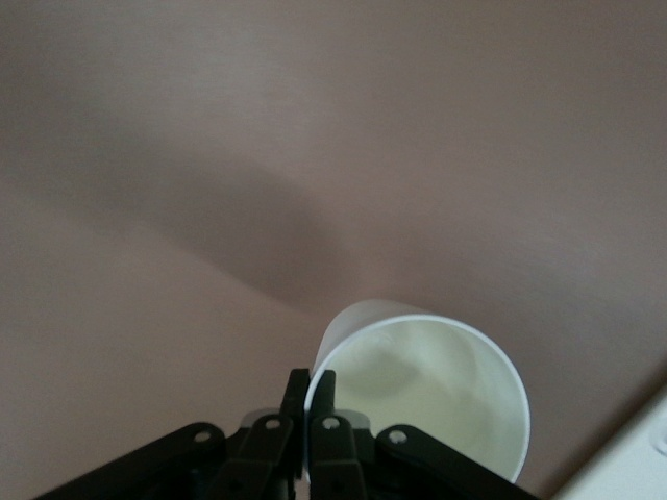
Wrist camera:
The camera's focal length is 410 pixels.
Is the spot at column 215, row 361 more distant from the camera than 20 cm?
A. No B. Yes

B

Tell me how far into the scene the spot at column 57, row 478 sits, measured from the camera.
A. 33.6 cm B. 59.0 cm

A

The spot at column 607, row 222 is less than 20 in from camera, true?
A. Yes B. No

A

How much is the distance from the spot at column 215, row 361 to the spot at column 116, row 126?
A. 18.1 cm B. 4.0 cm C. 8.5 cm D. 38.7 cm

A

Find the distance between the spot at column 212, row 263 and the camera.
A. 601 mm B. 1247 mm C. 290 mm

C

